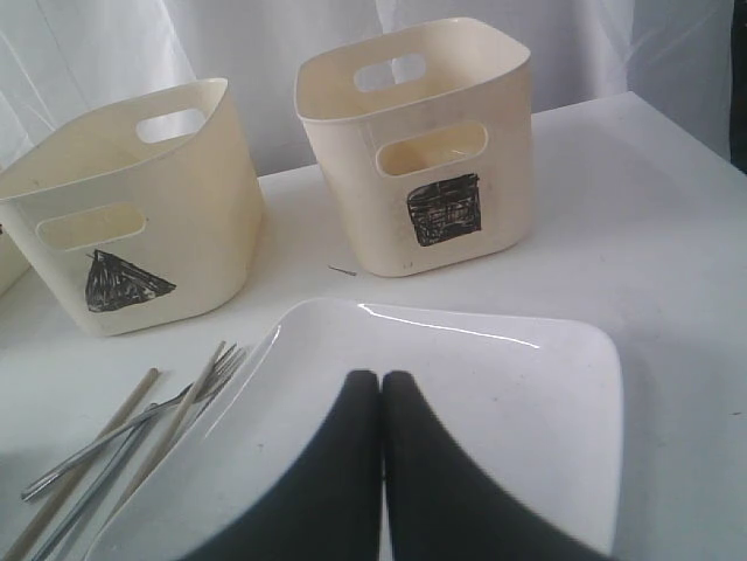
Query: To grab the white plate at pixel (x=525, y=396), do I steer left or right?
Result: Going by the photo, right.
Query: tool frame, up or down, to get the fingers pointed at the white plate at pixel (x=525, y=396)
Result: Move the gripper down.
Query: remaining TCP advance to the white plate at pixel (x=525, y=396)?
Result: 5.9 in.
